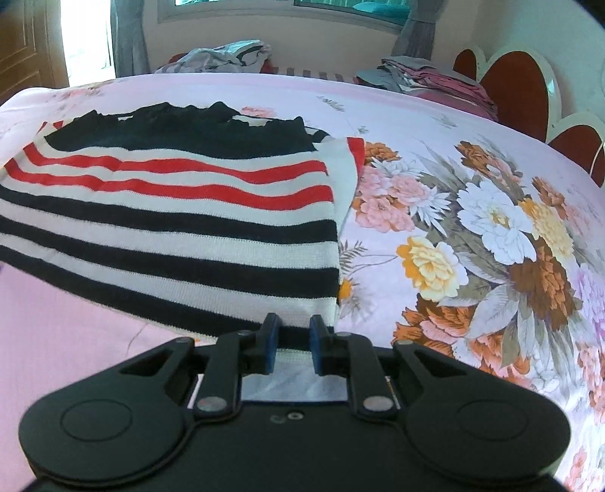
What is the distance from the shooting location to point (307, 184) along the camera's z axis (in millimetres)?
237

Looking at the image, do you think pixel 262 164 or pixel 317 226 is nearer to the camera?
pixel 317 226

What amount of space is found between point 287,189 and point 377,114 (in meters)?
0.287

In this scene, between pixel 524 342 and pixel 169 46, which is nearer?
pixel 524 342

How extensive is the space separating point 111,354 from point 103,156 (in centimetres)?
23.6

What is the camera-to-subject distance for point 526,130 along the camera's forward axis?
0.886 m

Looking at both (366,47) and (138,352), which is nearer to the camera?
(138,352)

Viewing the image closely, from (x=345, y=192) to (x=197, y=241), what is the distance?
5.33 inches

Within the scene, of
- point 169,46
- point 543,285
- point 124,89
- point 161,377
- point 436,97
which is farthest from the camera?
point 169,46

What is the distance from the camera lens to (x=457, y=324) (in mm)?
186

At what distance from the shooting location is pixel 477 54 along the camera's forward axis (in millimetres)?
1163

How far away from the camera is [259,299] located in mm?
172

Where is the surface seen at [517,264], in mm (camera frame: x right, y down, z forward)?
(227, 7, 235)

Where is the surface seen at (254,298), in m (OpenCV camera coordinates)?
(-0.029, 0.025, 0.172)

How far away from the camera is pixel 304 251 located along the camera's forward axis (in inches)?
7.82

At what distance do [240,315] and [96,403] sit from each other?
0.119 m

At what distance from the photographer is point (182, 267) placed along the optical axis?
181 mm

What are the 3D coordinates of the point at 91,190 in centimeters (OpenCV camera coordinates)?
(-20.7, -6.7, 21.6)

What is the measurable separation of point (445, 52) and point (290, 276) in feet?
6.964

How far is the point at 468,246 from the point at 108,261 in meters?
0.315

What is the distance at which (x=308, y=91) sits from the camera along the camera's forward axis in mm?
438

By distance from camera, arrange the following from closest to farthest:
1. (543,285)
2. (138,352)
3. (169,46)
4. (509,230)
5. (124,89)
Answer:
(138,352)
(543,285)
(509,230)
(124,89)
(169,46)

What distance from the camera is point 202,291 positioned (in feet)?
0.563
